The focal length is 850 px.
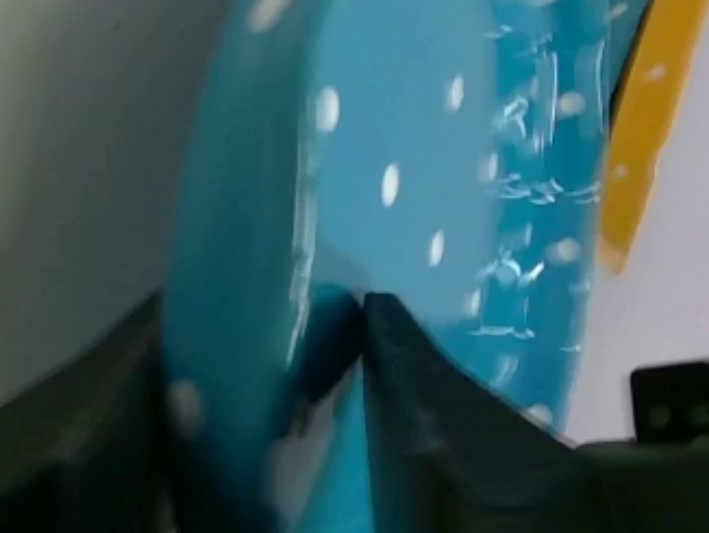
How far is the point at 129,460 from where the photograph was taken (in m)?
0.097

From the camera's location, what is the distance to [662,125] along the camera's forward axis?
42.1cm

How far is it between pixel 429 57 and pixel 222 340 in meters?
0.100

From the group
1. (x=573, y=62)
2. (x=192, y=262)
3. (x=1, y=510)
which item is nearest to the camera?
(x=1, y=510)

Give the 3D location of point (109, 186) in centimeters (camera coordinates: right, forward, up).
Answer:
(-4.7, 16.2, 1.6)

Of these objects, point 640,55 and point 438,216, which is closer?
point 438,216

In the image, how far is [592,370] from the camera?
2.414 ft

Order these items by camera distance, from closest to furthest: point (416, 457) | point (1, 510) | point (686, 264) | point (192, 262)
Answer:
1. point (1, 510)
2. point (416, 457)
3. point (192, 262)
4. point (686, 264)

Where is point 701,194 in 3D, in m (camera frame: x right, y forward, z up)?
(0.291, 0.726, 0.061)

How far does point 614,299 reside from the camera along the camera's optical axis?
734 millimetres

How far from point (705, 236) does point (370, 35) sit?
0.635m

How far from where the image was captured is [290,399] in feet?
0.362

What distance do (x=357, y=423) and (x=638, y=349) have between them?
0.628 metres

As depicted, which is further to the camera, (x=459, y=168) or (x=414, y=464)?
(x=459, y=168)

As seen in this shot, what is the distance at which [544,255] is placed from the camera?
0.256 meters

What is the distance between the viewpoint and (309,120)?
10.6 cm

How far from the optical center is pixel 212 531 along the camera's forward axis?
112 millimetres

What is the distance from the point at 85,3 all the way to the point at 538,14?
0.129 metres

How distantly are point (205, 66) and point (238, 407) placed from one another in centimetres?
9.2

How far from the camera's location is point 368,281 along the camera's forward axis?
16.5cm

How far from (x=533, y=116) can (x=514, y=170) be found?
1.6 centimetres

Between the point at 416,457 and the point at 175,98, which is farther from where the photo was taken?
the point at 175,98

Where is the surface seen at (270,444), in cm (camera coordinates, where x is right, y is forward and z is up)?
(-1.1, 10.8, -2.2)
